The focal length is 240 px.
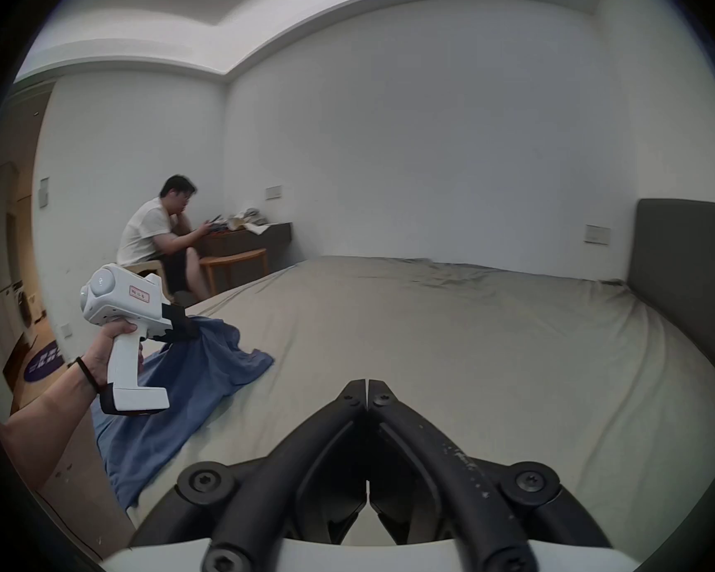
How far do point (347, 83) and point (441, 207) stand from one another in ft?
3.413

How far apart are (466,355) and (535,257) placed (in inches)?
36.04

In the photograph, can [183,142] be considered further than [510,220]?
Yes

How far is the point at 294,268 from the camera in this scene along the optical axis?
1.329 meters

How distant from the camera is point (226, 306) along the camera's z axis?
32.27 inches

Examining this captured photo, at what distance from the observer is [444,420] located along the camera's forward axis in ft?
1.070

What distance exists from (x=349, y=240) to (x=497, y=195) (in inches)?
36.58

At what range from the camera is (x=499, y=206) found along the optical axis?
3.364 ft

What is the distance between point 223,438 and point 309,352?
0.936 ft

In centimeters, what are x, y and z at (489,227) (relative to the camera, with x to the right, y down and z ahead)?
(68.9, -30.8, 108.5)

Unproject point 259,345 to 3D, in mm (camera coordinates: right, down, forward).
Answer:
(-255, 154, 571)

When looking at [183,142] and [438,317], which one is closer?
[438,317]

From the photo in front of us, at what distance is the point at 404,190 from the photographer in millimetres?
1242

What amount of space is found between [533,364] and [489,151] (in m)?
1.070

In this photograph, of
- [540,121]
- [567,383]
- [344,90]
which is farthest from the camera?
[344,90]

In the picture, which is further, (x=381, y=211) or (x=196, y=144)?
(x=196, y=144)

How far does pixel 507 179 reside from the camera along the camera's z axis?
0.961 metres

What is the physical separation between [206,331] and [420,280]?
2.748 ft

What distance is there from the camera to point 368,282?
1026mm

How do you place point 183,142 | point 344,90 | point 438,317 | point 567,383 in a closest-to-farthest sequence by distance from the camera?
point 567,383, point 438,317, point 344,90, point 183,142

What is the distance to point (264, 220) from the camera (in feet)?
5.826

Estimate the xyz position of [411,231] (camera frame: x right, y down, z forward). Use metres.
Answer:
(0.305, -0.313, 1.297)

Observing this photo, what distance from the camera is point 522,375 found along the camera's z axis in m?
0.385
